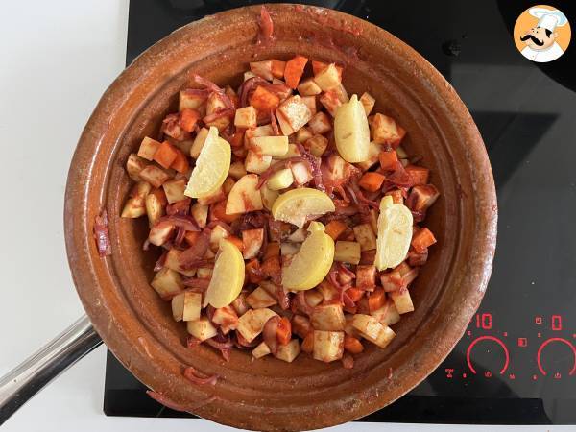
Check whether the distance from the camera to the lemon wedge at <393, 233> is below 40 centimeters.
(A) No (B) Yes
(A) No
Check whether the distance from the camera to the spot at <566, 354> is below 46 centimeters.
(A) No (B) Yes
(A) No
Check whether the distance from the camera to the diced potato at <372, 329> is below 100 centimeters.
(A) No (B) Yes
(B) Yes
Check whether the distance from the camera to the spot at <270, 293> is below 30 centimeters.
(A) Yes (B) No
(B) No
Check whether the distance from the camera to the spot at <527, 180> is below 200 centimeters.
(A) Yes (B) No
(A) Yes
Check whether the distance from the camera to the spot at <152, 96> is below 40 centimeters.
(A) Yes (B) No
(B) No
